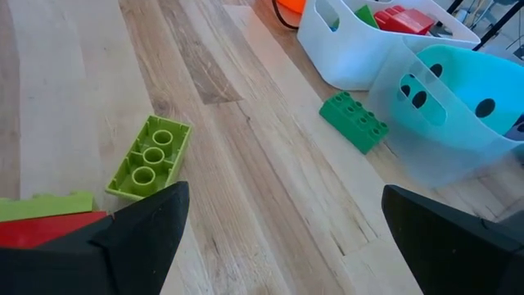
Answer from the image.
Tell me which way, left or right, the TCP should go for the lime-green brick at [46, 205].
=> left
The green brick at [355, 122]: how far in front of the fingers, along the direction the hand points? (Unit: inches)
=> 6.1
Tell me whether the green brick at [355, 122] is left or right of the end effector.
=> right
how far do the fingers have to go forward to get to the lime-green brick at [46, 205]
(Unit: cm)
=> 1.4
